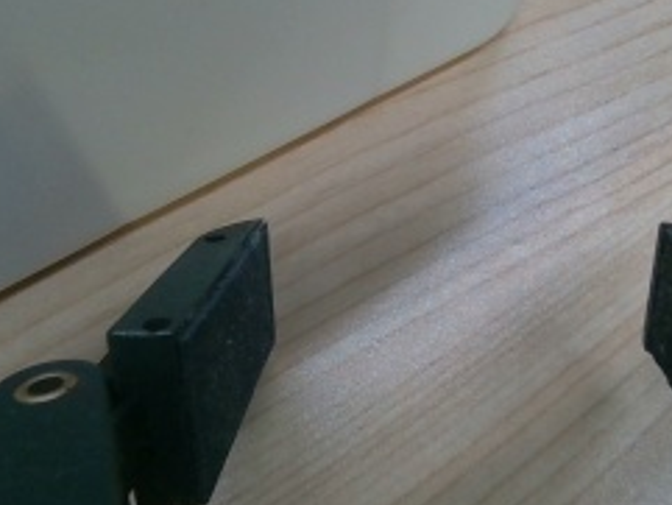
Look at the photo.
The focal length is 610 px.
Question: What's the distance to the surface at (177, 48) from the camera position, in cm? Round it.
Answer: Roughly 9 cm.

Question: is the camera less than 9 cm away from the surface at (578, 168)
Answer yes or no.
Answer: No

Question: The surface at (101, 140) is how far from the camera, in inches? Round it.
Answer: 4 in.

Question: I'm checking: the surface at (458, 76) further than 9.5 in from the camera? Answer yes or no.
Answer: No

